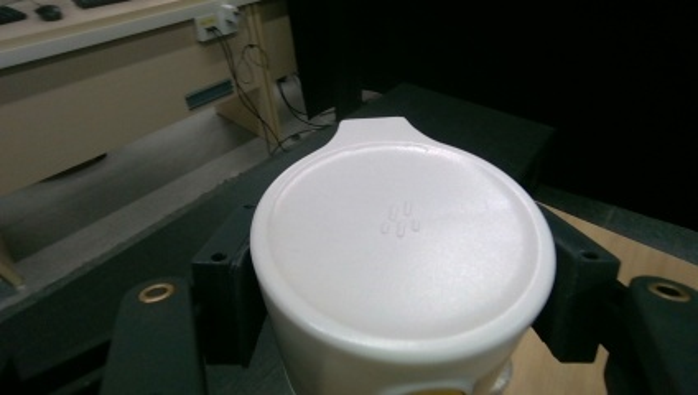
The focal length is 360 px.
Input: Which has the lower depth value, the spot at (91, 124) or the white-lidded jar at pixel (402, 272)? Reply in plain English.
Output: The white-lidded jar at pixel (402, 272), I think.
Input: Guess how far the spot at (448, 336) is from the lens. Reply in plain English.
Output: Roughly 60 mm.
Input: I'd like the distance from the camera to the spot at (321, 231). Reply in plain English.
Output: 77 mm, roughly.
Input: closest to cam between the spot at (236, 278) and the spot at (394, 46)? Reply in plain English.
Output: Looks like the spot at (236, 278).
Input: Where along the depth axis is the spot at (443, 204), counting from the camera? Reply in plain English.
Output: Maybe 82 mm.
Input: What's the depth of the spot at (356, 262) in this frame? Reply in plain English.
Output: Roughly 71 mm.
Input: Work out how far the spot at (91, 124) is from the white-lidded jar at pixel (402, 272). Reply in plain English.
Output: That's roughly 1610 mm.
